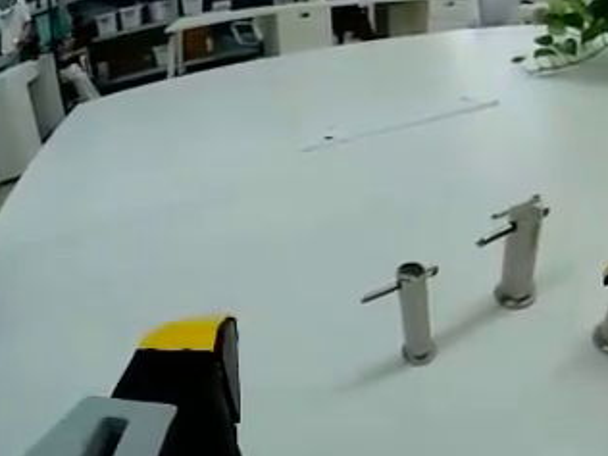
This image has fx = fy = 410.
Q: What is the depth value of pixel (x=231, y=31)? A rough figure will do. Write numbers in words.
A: one hundred sixty-two inches
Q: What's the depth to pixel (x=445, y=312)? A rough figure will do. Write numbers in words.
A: nine inches
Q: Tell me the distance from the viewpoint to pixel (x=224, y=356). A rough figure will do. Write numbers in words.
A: four inches
